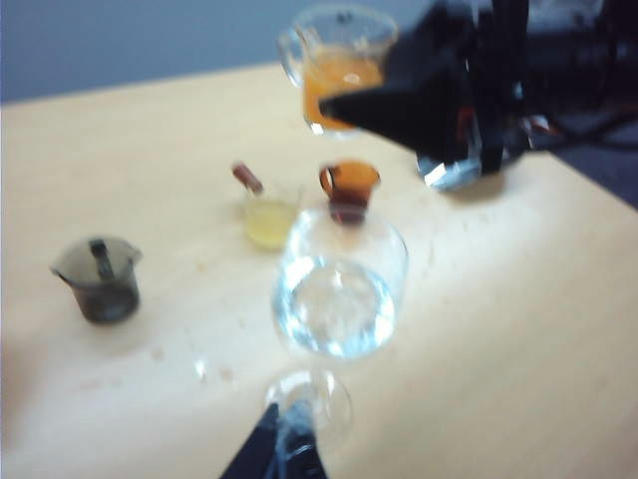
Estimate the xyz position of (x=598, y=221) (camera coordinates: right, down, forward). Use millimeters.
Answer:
(369, -27, 619)

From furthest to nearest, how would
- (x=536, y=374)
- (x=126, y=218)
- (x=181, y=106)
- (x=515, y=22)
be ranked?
(x=181, y=106), (x=126, y=218), (x=536, y=374), (x=515, y=22)

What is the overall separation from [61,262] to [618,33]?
417mm

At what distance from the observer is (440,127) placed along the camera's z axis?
0.245 metres

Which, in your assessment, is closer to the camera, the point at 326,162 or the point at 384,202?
the point at 384,202

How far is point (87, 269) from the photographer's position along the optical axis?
1.344ft

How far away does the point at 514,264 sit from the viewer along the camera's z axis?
537mm

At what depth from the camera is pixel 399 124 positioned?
25.5 cm

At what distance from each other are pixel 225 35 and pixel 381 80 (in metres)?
0.558

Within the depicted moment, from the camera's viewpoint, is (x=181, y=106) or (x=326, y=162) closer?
(x=326, y=162)

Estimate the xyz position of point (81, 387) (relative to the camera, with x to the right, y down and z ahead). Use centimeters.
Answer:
(-19.8, 11.8, 36.6)

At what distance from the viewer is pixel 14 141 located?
1.887ft

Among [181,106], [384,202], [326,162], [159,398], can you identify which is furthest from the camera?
[181,106]

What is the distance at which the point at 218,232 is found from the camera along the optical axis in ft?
1.673

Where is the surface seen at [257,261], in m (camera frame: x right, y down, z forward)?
(-0.075, 0.023, 0.485)

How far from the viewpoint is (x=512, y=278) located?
519 millimetres

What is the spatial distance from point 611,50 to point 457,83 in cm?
8.2

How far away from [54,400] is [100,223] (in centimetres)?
20.4

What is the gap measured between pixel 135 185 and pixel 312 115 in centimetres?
34.7

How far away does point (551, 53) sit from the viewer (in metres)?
0.235

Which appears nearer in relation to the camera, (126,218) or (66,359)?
(66,359)

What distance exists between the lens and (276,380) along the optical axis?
0.391 m

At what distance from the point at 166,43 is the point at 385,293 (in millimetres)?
606
